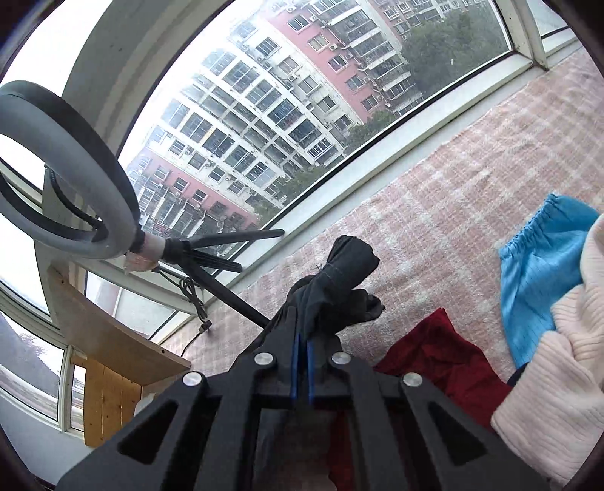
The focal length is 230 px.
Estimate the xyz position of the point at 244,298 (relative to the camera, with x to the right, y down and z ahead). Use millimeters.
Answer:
(-106, 82, 408)

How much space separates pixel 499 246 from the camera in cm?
16.1

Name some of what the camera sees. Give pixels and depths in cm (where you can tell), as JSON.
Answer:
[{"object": "bed cover", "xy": [453, 211], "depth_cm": 21.4}, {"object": "dark grey garment", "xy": [339, 279], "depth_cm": 11.9}, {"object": "ring light", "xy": [94, 196]}]

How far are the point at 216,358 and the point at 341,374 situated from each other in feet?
1.323

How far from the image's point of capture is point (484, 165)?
202 mm

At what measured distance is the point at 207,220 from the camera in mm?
374

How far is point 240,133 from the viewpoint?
279mm

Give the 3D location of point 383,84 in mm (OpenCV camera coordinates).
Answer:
(115, -240, 253)

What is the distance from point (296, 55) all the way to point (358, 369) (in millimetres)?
317

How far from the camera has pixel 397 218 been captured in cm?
26.7

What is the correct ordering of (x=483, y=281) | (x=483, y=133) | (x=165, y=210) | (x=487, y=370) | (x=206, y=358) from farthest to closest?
(x=206, y=358), (x=165, y=210), (x=483, y=133), (x=483, y=281), (x=487, y=370)

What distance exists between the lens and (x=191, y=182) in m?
0.315

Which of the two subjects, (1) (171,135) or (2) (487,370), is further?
(1) (171,135)

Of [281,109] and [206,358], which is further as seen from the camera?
[206,358]

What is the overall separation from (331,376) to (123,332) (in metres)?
0.501

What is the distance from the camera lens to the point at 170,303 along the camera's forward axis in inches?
17.01

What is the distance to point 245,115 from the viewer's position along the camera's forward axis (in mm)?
261

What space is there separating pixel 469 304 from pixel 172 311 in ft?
2.160
